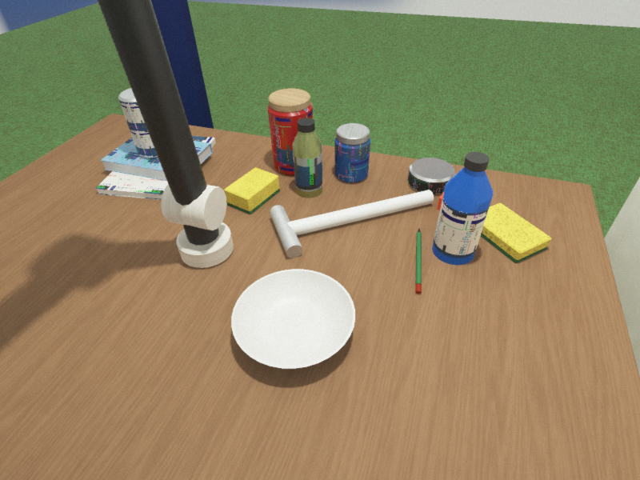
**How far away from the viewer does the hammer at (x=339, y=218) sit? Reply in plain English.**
Around 69cm.

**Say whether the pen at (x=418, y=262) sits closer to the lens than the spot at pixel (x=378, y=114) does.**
Yes.

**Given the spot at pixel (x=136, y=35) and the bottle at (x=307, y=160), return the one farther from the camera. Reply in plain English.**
The farther one is the bottle at (x=307, y=160).

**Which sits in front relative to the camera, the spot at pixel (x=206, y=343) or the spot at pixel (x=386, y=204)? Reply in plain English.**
That's the spot at pixel (x=206, y=343).

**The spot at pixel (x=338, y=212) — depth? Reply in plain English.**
Estimated at 70cm.

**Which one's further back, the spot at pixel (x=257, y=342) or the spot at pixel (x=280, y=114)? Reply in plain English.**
The spot at pixel (x=280, y=114), by depth.

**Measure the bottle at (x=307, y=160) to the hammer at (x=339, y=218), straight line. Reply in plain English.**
Roughly 12cm.

